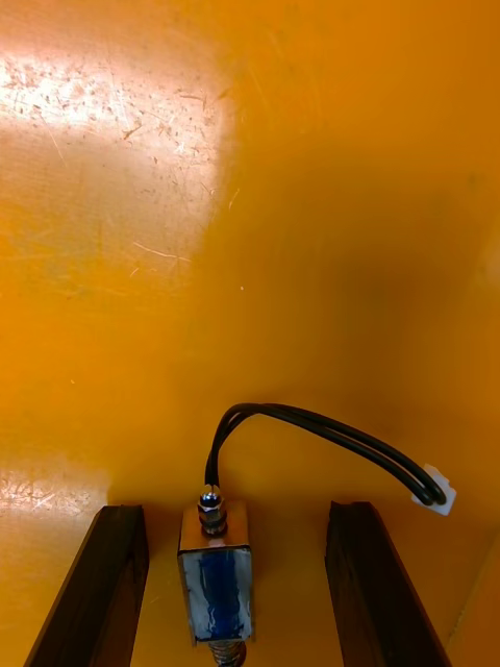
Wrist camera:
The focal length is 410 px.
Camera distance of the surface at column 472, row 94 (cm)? 8.4
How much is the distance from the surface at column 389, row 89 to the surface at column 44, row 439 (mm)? 109
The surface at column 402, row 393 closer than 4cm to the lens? no
